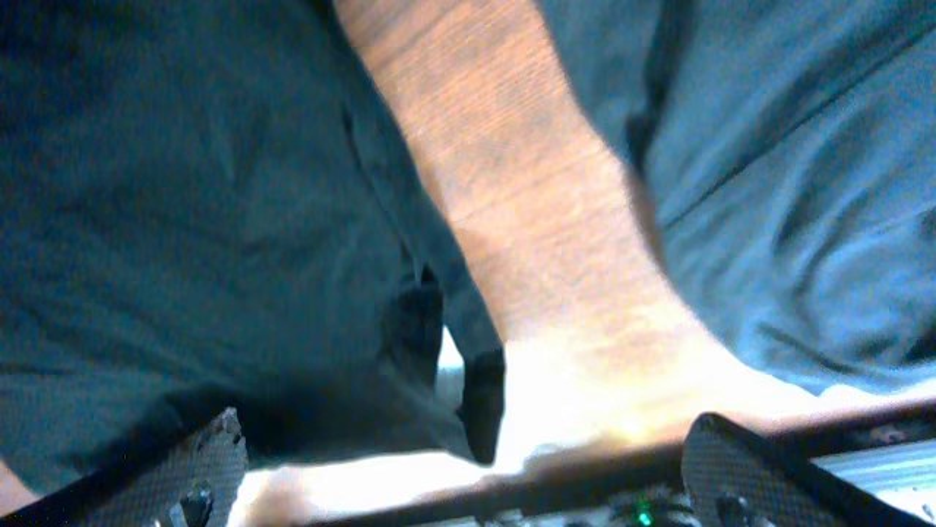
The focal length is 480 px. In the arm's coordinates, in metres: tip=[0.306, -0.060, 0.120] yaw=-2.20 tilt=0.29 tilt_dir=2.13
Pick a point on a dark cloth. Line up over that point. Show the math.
Dark cloth: at (758, 101)
Going straight down, the gripper lands at: (501, 144)
Error right in the image: about 0.085 m
Error up in the image: about 0.029 m
Image right, in the arm's axes = (cos(yaw), sin(yaw)) = (cos(-2.20), sin(-2.20)) = (-0.589, -0.808)
Image up, in the arm's axes = (-sin(yaw), cos(yaw)) = (0.808, -0.589)
Move = error right * image right + error up * image up = 0.085 * (-0.589, -0.808) + 0.029 * (0.808, -0.589) = (-0.027, -0.086) m
New position = tip + move = (0.306, -0.060) + (-0.027, -0.086) = (0.279, -0.146) m
Distance to move = sqrt((-0.027)^2 + (-0.086)^2) = 0.090 m
Already lined up (within 0.02 m)? 0.090 >= 0.02, so no
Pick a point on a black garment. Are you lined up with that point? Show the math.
Black garment: at (236, 271)
Going straight down, the gripper lands at: (501, 144)
Error right in the image: about -0.132 m
Error up in the image: about -0.073 m
Image right, in the arm's axes = (cos(yaw), sin(yaw)) = (cos(-2.20), sin(-2.20)) = (-0.589, -0.808)
Image up, in the arm's axes = (-sin(yaw), cos(yaw)) = (0.808, -0.589)
Move = error right * image right + error up * image up = -0.132 * (-0.589, -0.808) + (-0.073) * (0.808, -0.589) = (0.019, 0.150) m
New position = tip + move = (0.306, -0.060) + (0.019, 0.150) = (0.325, 0.090) m
Distance to move = sqrt(0.019^2 + 0.150^2) = 0.151 m
Lined up (within 0.02 m)? 0.151 >= 0.02, so no
